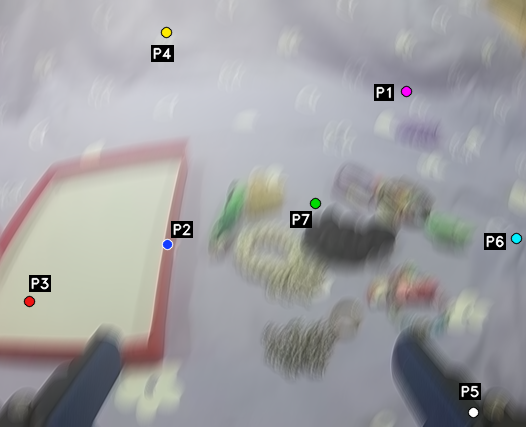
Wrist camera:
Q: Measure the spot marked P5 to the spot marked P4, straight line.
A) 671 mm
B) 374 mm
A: A) 671 mm
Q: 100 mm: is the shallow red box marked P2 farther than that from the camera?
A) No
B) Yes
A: B) Yes
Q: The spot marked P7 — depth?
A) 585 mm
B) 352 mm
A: B) 352 mm
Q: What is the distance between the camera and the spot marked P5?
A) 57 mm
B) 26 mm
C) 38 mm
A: A) 57 mm
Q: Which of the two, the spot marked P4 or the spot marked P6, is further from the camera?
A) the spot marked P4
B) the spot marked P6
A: A) the spot marked P4
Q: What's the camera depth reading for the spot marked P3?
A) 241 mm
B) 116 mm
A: A) 241 mm
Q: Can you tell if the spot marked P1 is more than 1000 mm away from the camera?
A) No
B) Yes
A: A) No
